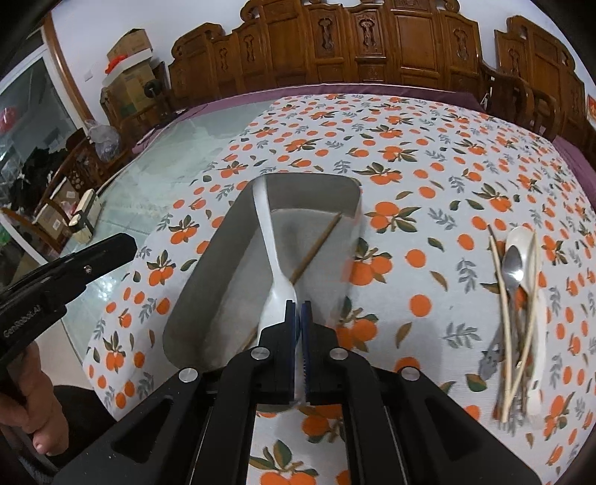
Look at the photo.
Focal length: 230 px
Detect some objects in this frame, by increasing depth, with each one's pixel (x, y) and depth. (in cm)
1. gray metal tray: [218, 307]; 21.6 cm
2. wooden chopstick: [300, 269]; 22.1 cm

